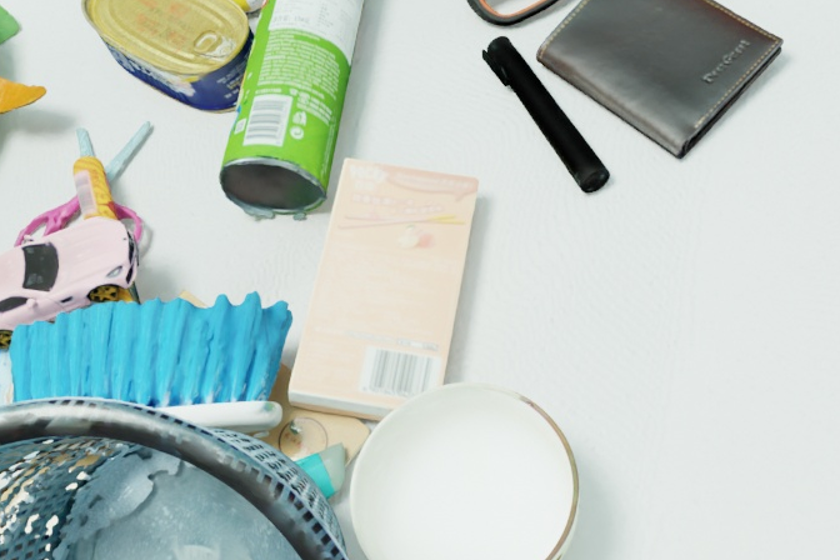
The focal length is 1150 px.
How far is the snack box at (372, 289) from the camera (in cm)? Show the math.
Edge pixels: (406, 167), (360, 419)
Actual size ~ 14.9 cm
Apparent size = sqrt((406 - 360)**2 + (419 - 167)**2) = 256 px
Distance from the camera = focal length * actual size / apparent size = 1150 * 14.9 / 256 = 66.9 cm
